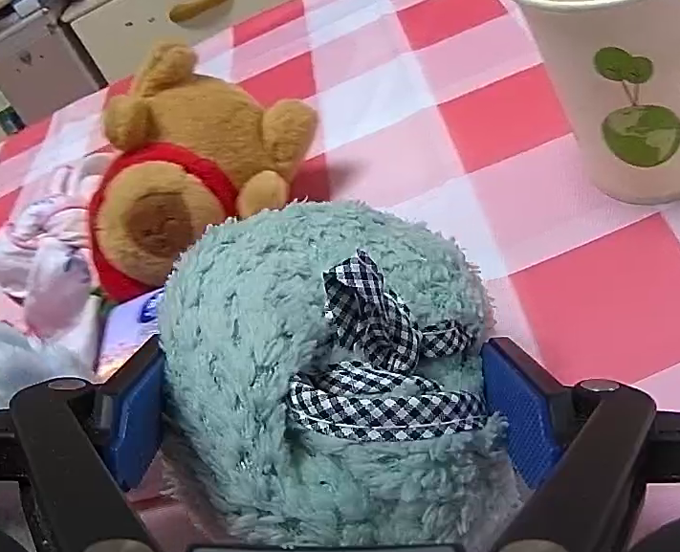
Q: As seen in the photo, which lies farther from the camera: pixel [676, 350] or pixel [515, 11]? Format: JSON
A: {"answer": "pixel [515, 11]"}
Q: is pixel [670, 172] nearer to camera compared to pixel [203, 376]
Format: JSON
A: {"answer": false}
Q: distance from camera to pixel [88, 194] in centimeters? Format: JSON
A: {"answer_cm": 28.0}
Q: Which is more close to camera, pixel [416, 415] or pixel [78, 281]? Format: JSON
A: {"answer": "pixel [416, 415]"}
